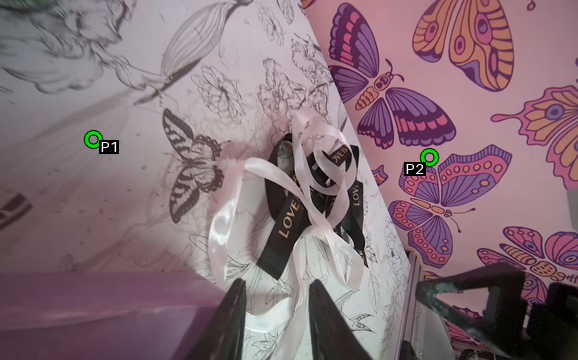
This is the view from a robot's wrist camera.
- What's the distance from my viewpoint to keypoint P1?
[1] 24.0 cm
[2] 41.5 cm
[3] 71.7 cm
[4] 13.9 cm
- [4] 13.9 cm
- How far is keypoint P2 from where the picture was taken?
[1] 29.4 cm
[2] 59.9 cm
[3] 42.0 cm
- [3] 42.0 cm
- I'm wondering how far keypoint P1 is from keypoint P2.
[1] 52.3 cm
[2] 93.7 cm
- [1] 52.3 cm
